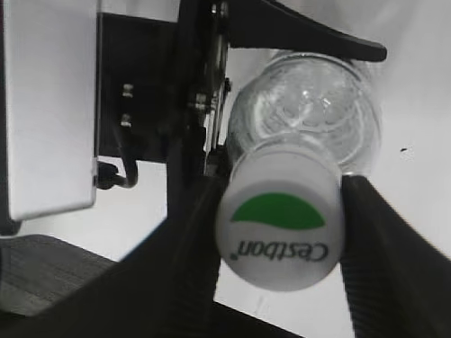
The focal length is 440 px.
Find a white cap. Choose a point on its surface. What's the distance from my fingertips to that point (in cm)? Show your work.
Where the fingertips would meet: pixel (282, 209), depth ≈ 12.1 cm
White cap: pixel (280, 228), depth ≈ 10.1 cm
Ahead = object depth − fingertip depth = 10.1 − 12.1 = -2.0 cm
Right of the fingertips ≈ 0.0 cm
Down from the fingertips ≈ 0.0 cm
Straight-line distance = √(ahead² + right² + down²) = √((-2.0)² + 0.0² + 0.0²) = 2.0 cm
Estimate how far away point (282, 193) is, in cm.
9.9
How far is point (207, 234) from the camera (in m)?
0.099
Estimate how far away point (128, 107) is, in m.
0.169
